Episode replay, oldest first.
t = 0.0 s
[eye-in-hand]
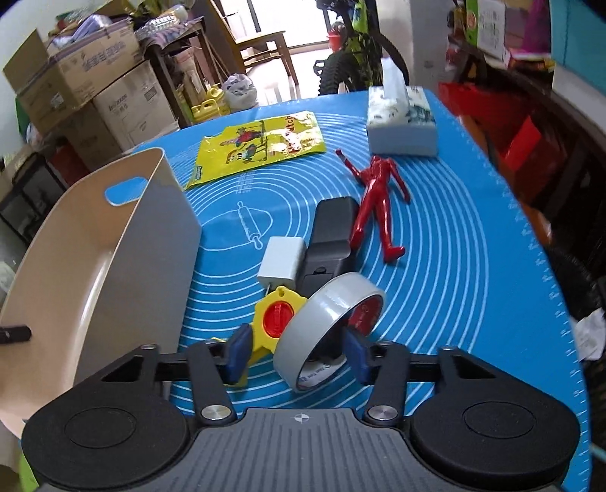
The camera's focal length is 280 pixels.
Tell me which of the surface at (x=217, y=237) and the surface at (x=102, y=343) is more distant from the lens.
surface at (x=217, y=237)
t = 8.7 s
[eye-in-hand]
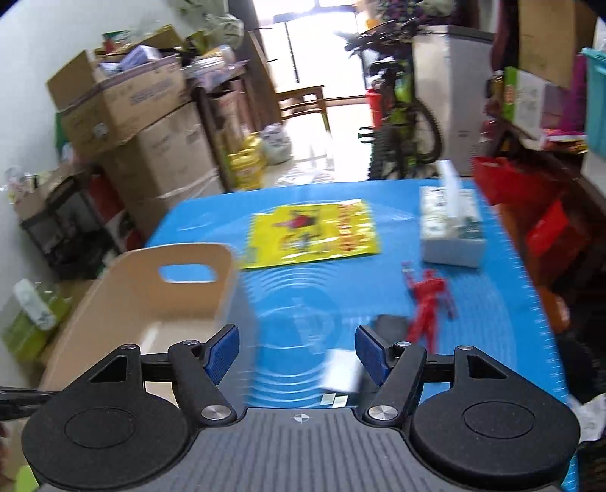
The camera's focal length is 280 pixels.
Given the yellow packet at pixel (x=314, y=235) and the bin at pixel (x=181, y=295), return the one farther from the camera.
yellow packet
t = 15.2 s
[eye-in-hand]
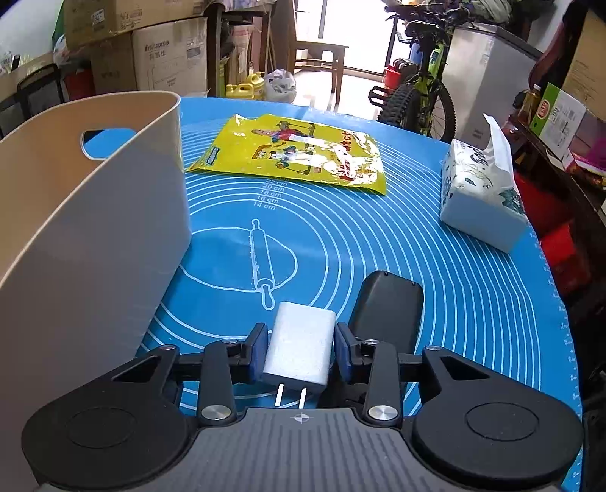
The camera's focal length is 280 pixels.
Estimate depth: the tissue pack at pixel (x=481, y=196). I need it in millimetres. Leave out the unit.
221
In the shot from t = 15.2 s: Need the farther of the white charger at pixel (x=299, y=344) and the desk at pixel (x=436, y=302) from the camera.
desk
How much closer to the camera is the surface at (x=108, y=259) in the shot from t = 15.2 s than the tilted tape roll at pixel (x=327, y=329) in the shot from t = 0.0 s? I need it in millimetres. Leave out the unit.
40
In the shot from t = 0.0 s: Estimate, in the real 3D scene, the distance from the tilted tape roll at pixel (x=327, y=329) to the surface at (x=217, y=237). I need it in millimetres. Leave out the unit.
217
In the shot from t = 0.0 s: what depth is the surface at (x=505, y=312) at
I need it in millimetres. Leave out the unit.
197
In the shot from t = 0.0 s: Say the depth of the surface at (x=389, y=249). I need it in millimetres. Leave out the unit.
244
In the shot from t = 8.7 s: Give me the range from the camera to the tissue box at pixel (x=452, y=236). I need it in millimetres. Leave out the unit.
330
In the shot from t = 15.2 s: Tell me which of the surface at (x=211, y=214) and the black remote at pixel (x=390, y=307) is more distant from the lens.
surface at (x=211, y=214)
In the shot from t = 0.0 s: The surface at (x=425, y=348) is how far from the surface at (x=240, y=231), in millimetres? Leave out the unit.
227
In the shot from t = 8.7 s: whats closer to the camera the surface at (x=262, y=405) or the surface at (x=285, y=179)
surface at (x=262, y=405)
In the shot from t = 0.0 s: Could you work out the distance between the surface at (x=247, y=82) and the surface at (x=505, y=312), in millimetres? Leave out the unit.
1842
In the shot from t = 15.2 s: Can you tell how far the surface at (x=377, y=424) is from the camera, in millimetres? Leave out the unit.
56
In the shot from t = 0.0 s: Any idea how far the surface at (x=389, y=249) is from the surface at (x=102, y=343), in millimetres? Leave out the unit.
236
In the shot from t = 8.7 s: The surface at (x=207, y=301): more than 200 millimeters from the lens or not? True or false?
True.
